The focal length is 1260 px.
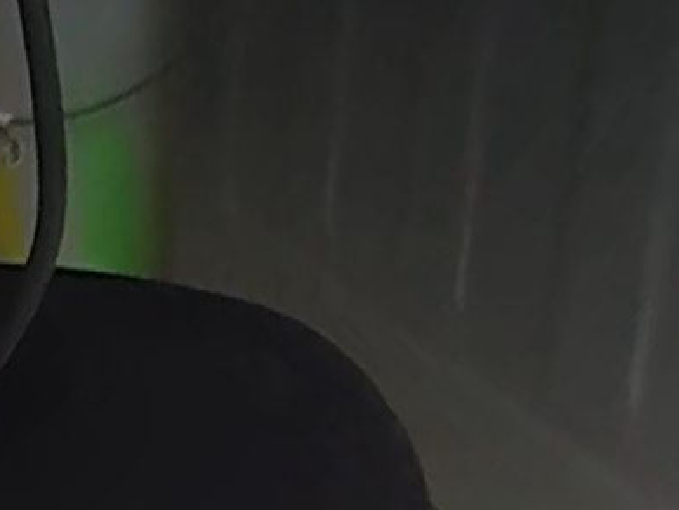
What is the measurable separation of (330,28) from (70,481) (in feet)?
1.22

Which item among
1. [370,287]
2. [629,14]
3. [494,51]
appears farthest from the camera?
[370,287]

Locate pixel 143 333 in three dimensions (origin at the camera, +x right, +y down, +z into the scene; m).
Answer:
(-0.053, 0.021, 0.337)

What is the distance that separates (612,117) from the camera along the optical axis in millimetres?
507

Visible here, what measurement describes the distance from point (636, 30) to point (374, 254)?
219 mm

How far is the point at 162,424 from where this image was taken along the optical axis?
330 mm

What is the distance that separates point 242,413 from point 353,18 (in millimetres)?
351

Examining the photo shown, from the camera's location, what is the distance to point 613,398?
55.0 cm

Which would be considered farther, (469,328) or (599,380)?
(469,328)

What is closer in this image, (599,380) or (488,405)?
(599,380)

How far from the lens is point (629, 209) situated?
518 millimetres

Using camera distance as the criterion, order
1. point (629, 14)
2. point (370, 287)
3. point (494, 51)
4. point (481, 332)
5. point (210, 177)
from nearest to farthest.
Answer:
point (629, 14), point (494, 51), point (481, 332), point (370, 287), point (210, 177)

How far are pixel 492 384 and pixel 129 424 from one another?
29.7 cm

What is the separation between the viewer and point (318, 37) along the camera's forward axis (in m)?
0.67

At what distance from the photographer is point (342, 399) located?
34.2cm

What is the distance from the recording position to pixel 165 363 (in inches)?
13.09

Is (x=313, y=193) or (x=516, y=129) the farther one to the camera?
(x=313, y=193)

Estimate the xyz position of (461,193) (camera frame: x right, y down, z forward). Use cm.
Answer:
(5.6, -2.8, 58.3)

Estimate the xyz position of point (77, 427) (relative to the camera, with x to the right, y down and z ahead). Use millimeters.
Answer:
(-70, 46, 335)

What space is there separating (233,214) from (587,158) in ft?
0.92

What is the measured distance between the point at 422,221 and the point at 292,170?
0.11 m

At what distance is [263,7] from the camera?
707 mm

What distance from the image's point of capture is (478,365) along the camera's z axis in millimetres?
609
